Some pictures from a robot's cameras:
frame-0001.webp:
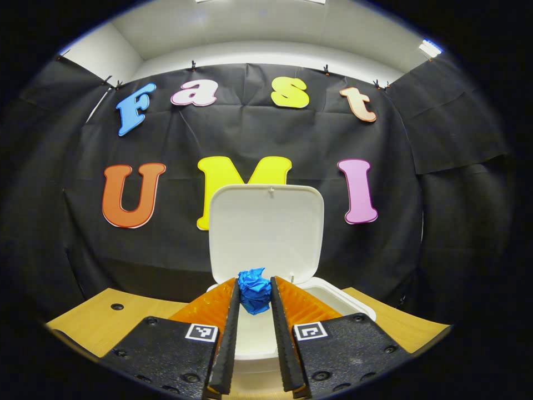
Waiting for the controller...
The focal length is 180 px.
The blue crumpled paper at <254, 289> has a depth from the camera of 12.5 centimeters.
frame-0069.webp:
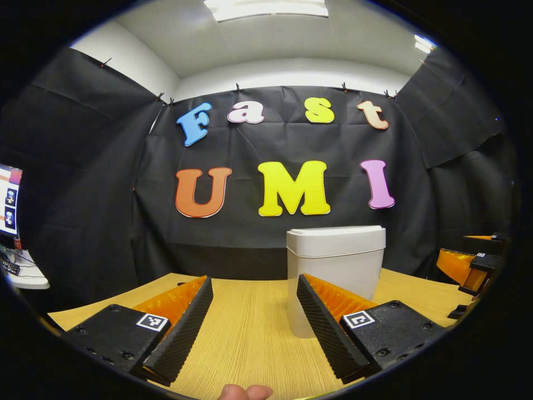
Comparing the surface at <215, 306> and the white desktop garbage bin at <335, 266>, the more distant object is the surface at <215, 306>.
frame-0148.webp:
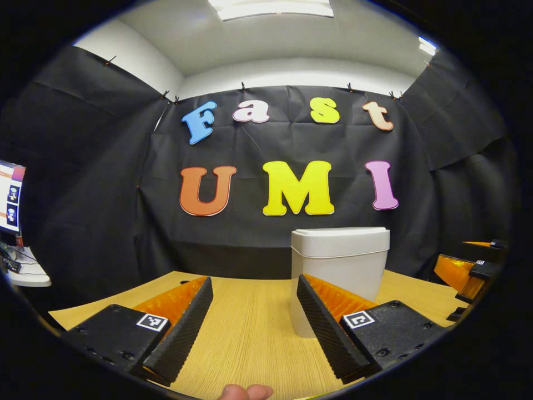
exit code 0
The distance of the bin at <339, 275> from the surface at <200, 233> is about 67.2 centimeters.
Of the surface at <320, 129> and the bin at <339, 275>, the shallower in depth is the bin at <339, 275>.
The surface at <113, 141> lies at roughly 59.5 centimeters from the camera.
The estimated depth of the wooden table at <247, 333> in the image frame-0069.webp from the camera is 30.8 centimeters.
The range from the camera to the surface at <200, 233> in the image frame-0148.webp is 77.4 centimeters.
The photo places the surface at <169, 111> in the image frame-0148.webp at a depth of 91.4 centimeters.
